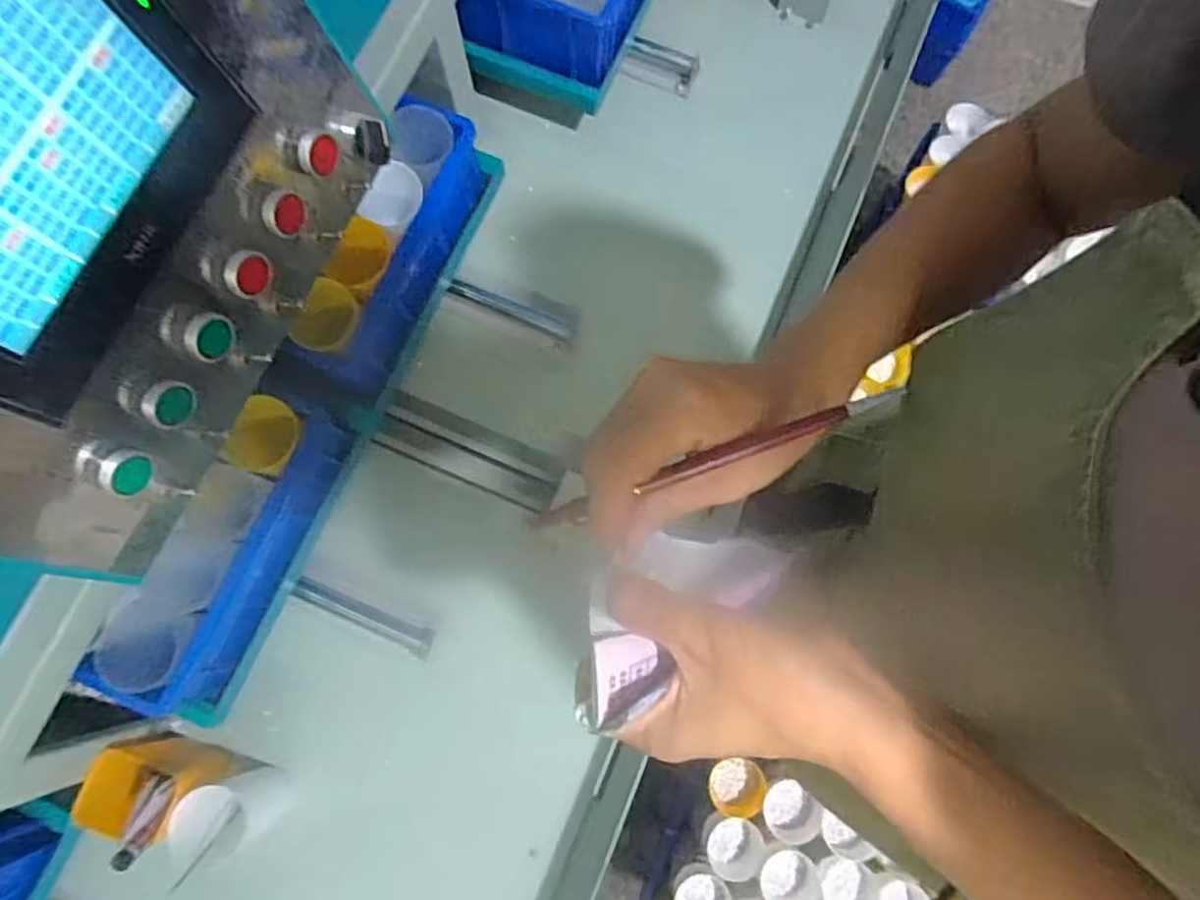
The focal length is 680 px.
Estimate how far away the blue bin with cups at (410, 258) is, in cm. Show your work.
Edge pixels: (459, 114), (331, 386)
Actual span ≈ 28.3 cm
Span in the image = sqrt((459 - 331)^2 + (386 - 114)^2) = 301 px
Depth = focal length * actual span / span in the image = 680 * 28.3 / 301 = 63.9 cm
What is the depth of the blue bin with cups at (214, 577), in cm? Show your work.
Edge pixels: (329, 410), (136, 713)
Actual span ≈ 32.0 cm
Span in the image = sqrt((329 - 136)^2 + (713 - 410)^2) = 359 px
Depth = focal length * actual span / span in the image = 680 * 32.0 / 359 = 60.6 cm
